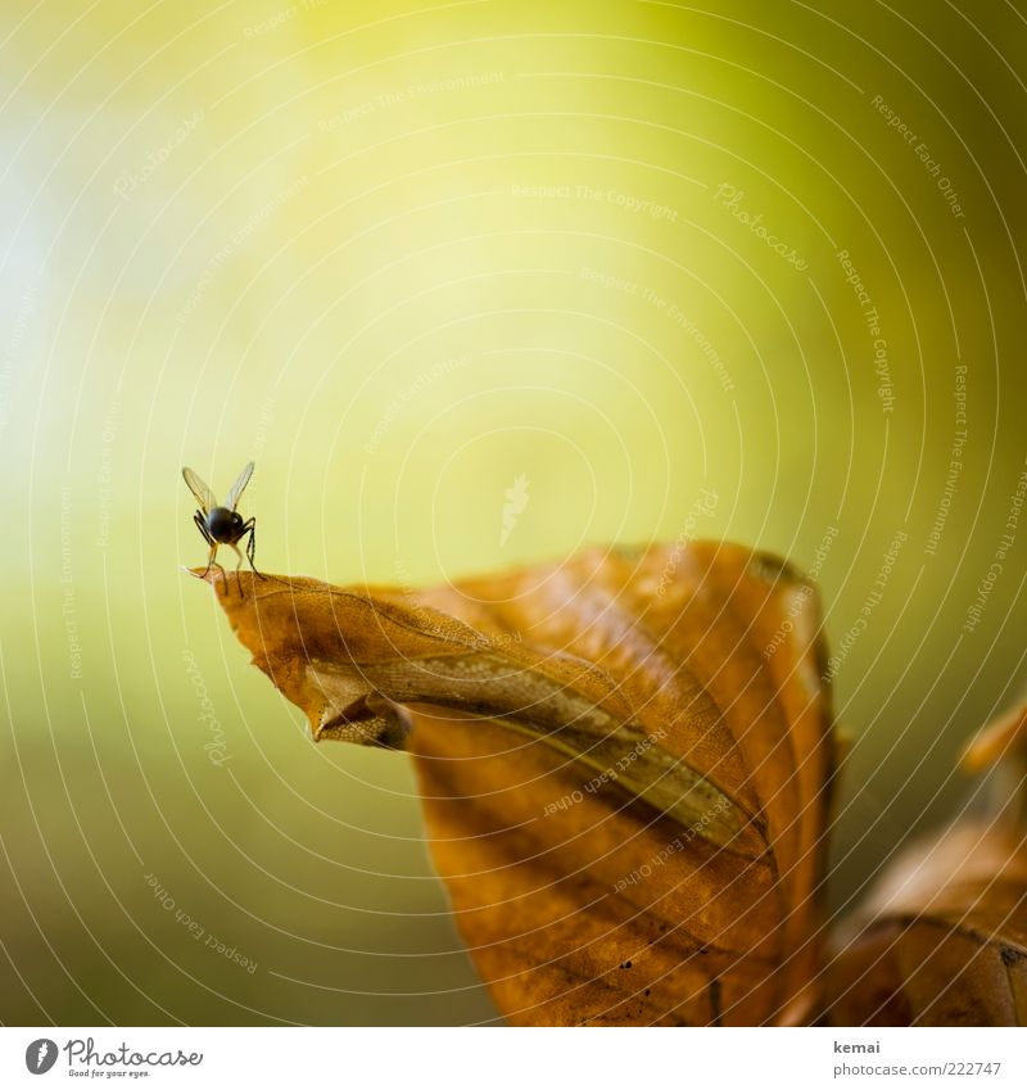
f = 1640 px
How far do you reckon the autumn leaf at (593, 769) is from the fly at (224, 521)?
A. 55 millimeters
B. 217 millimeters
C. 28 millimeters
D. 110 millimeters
C
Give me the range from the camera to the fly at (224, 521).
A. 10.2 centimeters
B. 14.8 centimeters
A
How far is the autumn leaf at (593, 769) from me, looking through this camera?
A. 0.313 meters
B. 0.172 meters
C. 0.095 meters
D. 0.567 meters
C
